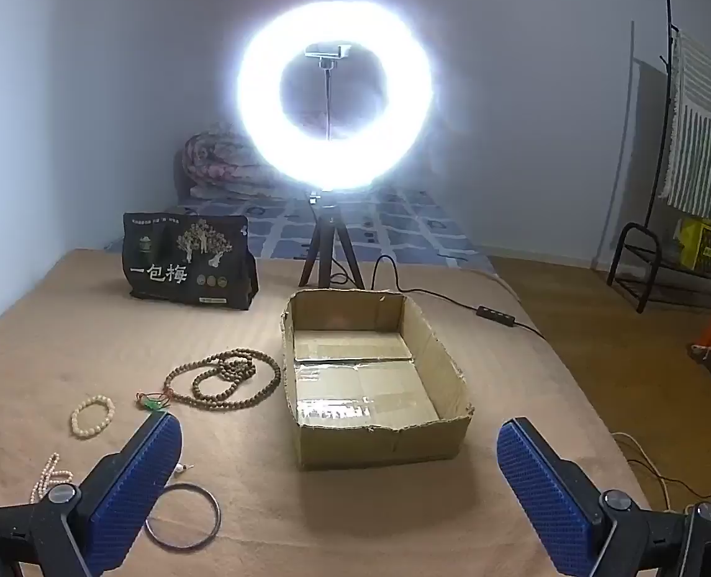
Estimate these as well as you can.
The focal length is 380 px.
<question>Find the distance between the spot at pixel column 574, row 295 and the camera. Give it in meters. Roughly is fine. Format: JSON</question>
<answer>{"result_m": 1.65}</answer>
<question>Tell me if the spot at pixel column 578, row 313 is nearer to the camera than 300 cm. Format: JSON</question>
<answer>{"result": true}</answer>
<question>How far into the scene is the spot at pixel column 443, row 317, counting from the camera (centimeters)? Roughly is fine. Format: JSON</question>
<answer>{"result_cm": 62}</answer>
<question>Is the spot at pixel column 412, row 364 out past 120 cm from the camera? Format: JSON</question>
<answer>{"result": false}</answer>
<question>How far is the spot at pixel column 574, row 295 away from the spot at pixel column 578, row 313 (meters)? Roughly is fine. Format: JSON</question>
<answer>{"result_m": 0.22}</answer>
